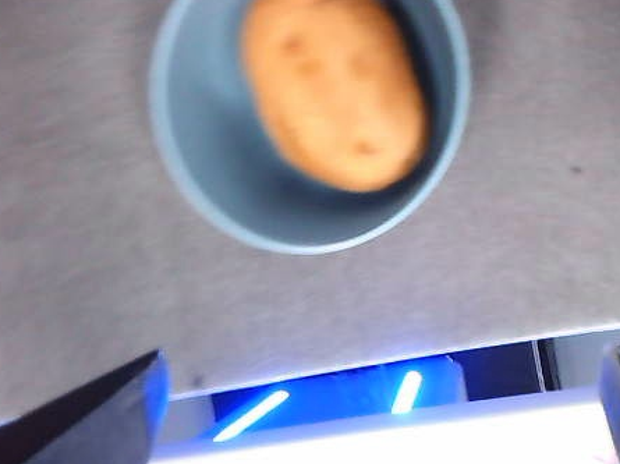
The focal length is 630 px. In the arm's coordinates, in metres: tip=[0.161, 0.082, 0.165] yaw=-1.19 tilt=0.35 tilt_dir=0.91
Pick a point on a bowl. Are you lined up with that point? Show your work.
Bowl: at (213, 120)
Going straight down, the gripper lands at: (452, 280)
Offset right in the picture ≈ -0.099 m
Offset up in the picture ≈ 0.069 m
Picture right, in the arm's axes = (cos(yaw), sin(yaw)) = (cos(-1.19), sin(-1.19)) = (0.372, -0.928)
Picture up, in the arm's axes = (-sin(yaw), cos(yaw)) = (0.928, 0.372)
Move = offset right * picture right + offset up * picture up = -0.099 * (0.372, -0.928) + 0.069 * (0.928, 0.372) = (0.027, 0.118) m
New position = tip + move = (0.161, 0.082) + (0.027, 0.118) = (0.188, 0.200) m
Length of the move = sqrt(0.027^2 + 0.118^2) = 0.121 m
Lined up (within 0.02 m)? 0.121 >= 0.02, so no
